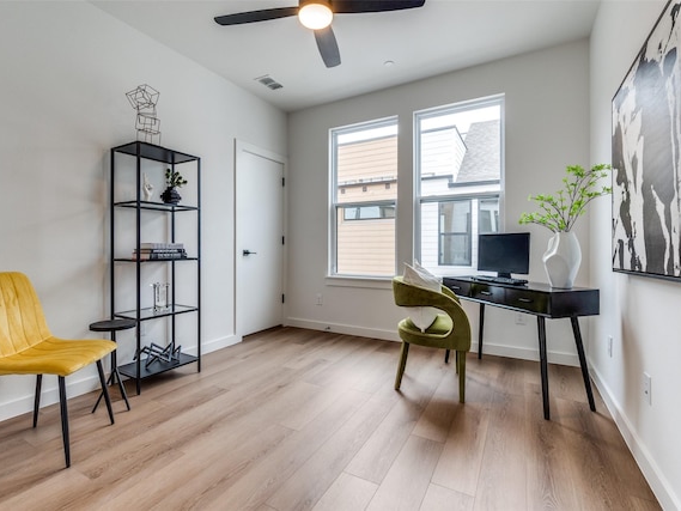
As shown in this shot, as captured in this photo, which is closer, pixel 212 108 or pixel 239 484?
pixel 239 484

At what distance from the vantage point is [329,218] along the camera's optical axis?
13.8 feet

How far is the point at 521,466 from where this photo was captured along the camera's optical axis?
5.35 ft

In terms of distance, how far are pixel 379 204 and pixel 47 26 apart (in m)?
3.12

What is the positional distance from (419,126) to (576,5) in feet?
5.05

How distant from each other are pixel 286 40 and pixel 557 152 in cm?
258

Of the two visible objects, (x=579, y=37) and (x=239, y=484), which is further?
(x=579, y=37)

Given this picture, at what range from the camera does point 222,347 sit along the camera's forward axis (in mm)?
3493

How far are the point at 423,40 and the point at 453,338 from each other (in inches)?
98.7

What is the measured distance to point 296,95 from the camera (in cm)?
399

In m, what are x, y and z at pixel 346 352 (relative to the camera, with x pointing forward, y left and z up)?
(3.38, -0.06, -0.97)

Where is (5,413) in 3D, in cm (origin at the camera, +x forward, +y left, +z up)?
(202, 204, -96)

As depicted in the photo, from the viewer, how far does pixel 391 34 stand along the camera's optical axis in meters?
2.86

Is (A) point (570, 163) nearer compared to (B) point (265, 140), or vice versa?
(A) point (570, 163)

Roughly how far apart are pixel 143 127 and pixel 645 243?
3.44m

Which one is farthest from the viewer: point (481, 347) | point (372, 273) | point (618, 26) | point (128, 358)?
point (372, 273)

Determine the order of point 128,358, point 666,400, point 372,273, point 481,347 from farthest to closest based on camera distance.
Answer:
point 372,273, point 481,347, point 128,358, point 666,400

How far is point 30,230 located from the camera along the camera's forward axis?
2134 mm

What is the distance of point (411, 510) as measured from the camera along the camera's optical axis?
134 centimetres

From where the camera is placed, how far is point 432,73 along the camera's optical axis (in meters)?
3.53

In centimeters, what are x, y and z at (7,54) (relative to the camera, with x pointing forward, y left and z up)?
(204, 205, 124)

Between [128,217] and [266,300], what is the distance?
194 cm

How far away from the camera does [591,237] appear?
9.38 feet
